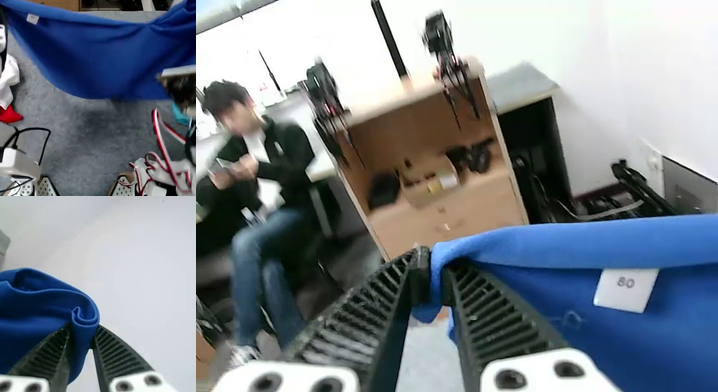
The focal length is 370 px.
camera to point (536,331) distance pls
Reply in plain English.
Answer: Roughly 0.09 meters.
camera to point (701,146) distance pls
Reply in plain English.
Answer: Roughly 1.20 meters.
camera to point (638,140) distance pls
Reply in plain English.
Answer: Roughly 1.64 meters.
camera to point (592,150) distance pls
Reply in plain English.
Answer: Roughly 1.84 meters.
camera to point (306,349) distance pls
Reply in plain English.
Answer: Roughly 0.08 meters.
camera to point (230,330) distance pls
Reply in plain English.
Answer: Roughly 2.17 meters.
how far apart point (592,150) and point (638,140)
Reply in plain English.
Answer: It comes to 0.24 meters.
